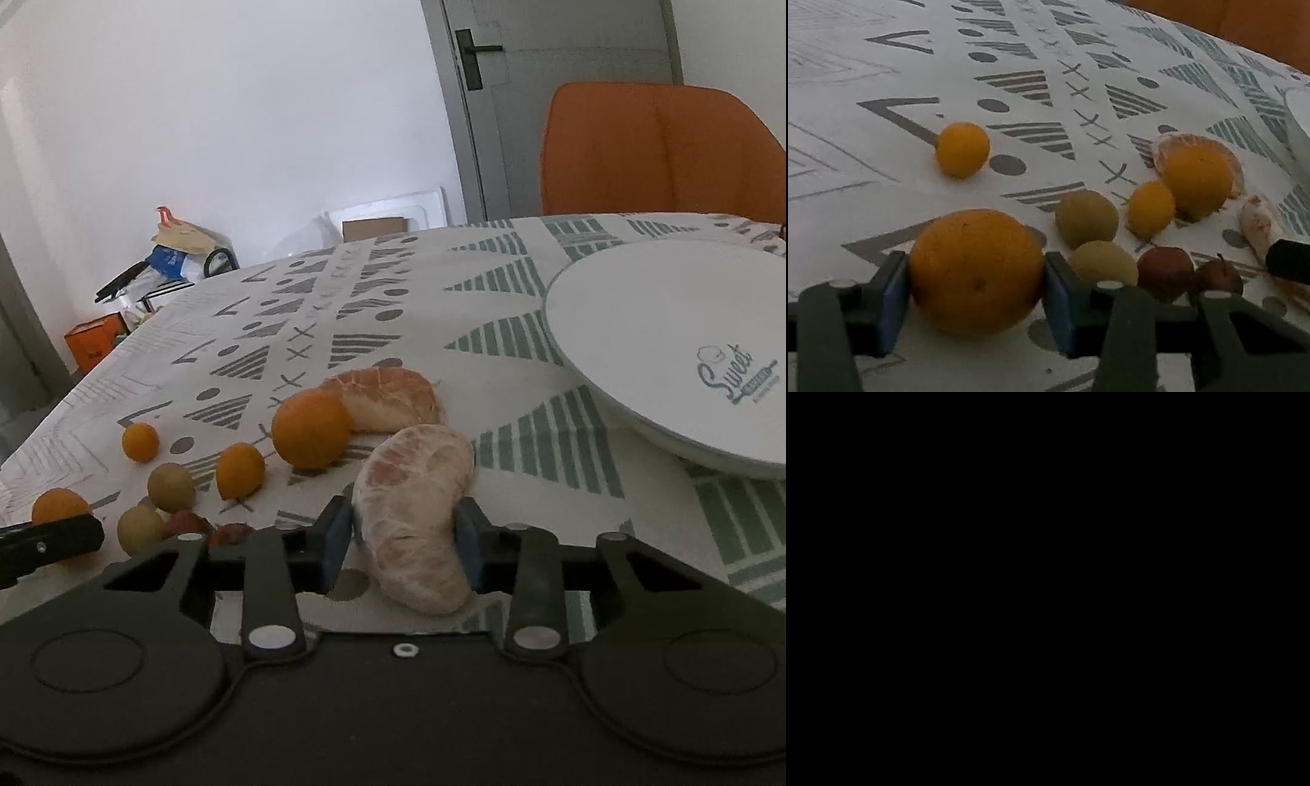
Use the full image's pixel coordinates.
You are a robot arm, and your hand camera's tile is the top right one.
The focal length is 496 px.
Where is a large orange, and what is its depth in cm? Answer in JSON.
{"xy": [978, 271], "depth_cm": 13.5}
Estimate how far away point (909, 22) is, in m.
0.344
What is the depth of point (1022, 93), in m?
0.300
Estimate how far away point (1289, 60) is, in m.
0.812
